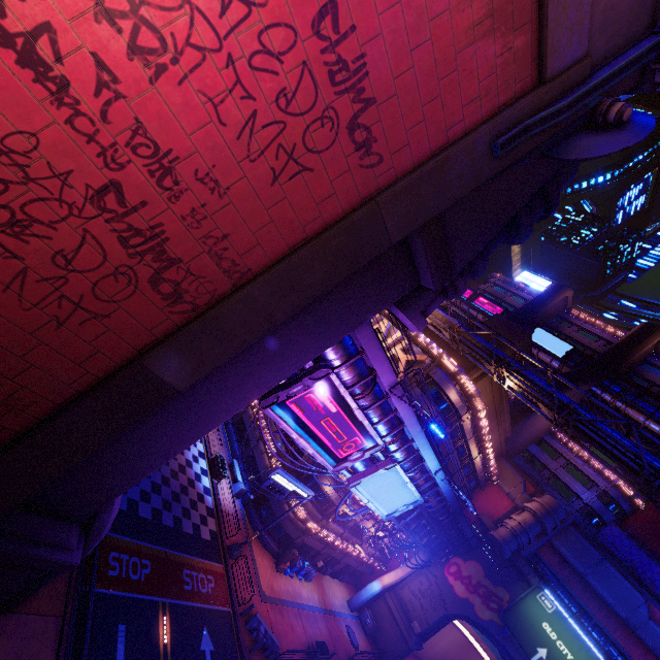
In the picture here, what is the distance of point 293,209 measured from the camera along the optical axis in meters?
7.03

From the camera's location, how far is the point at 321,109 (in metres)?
6.27

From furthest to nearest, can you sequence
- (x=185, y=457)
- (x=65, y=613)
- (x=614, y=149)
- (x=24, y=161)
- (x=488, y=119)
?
(x=185, y=457) > (x=65, y=613) > (x=614, y=149) > (x=488, y=119) > (x=24, y=161)

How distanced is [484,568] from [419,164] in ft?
148

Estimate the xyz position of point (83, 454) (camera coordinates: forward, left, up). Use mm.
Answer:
(7578, 5672, -2854)

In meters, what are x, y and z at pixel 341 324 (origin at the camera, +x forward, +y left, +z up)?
(10.41, -0.37, 0.18)

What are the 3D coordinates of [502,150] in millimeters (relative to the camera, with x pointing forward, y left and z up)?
(7973, -4173, 4348)

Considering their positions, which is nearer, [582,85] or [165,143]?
[165,143]

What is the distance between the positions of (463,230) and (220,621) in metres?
24.5

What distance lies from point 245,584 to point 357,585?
27.3m

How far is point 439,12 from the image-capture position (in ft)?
20.5

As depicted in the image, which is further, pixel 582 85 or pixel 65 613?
pixel 65 613

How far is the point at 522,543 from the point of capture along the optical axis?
34562 millimetres

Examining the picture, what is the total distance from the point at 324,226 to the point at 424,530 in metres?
31.8

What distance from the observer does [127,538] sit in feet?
56.4

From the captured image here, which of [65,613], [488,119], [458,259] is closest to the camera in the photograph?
[488,119]

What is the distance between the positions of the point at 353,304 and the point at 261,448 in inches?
1075

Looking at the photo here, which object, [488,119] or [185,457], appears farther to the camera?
[185,457]

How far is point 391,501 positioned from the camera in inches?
848

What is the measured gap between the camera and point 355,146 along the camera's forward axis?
6891mm

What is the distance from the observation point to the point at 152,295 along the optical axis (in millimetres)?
6719

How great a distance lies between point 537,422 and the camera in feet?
157

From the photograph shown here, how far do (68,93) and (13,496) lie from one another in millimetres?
8309
